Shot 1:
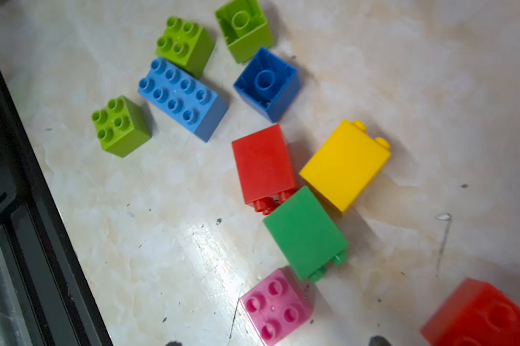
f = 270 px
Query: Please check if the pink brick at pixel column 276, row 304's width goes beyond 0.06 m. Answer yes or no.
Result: no
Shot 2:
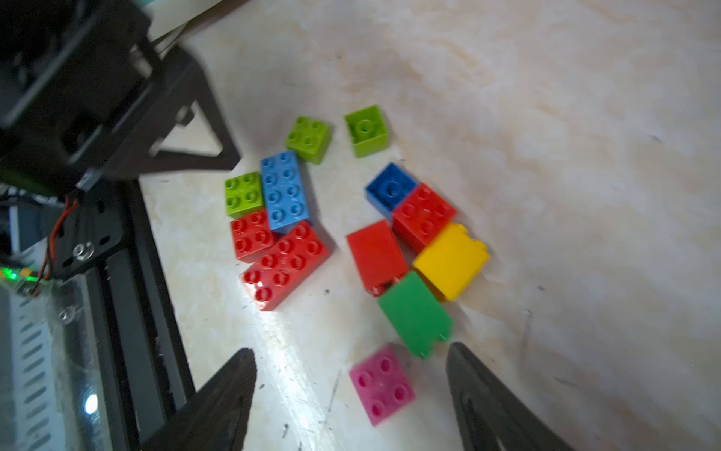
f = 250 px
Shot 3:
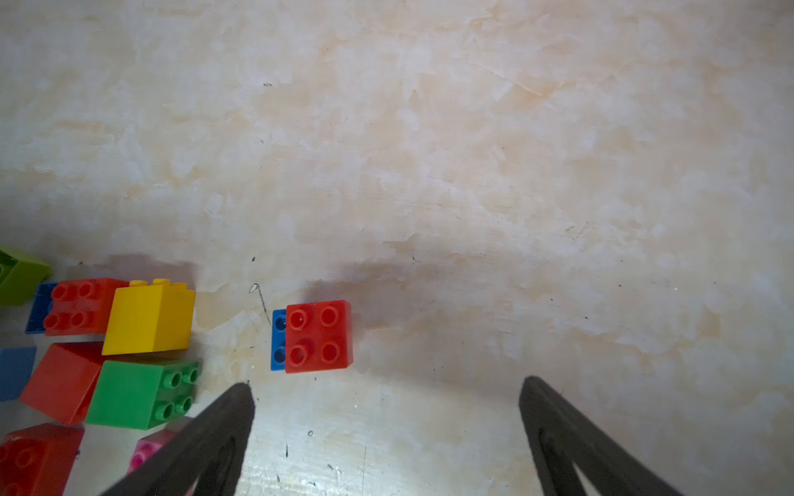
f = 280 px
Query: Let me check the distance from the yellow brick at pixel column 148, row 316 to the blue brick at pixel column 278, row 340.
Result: 0.090 m
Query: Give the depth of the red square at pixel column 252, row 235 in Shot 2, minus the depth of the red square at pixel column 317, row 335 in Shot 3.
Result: 0.060 m
